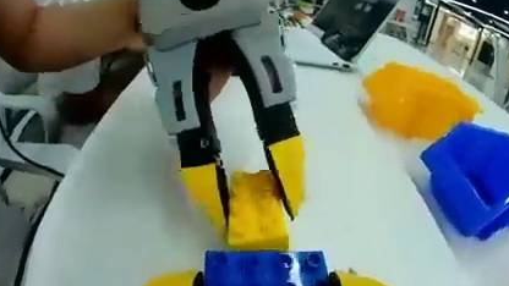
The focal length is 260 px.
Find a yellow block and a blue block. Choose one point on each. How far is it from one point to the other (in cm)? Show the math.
Yellow block: pixel (257, 223), depth ≈ 14.2 cm
Blue block: pixel (266, 279), depth ≈ 11.0 cm
Gap across the image ≈ 2.0 cm
Depth gap = 14.2 - 11.0 = 3.2 cm
Straight-line distance = sqrt(gap across the image^2 + depth gap^2) = sqrt(2.0^2 + 3.2^2) = 3.8 cm
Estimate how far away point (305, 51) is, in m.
0.553
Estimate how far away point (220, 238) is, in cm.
17.4
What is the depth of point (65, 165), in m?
0.276
